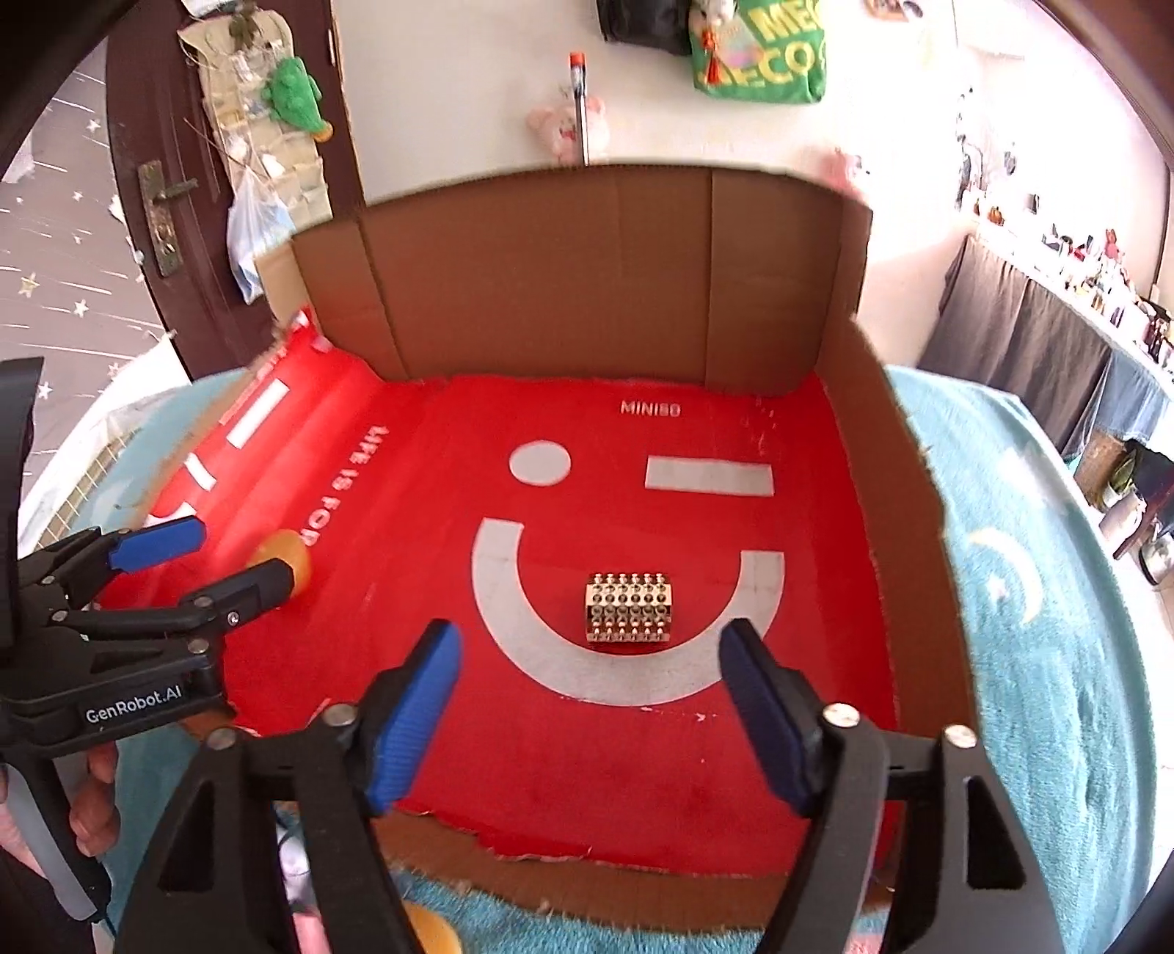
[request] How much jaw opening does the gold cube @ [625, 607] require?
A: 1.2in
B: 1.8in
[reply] A
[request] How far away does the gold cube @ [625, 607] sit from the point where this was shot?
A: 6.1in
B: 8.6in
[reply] A
